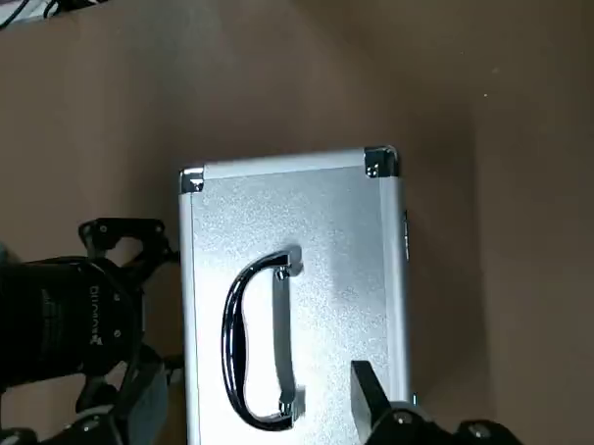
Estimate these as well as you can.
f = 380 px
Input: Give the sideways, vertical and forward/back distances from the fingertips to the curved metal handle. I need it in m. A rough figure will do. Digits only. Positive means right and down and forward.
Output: +0.01, -0.03, +0.09
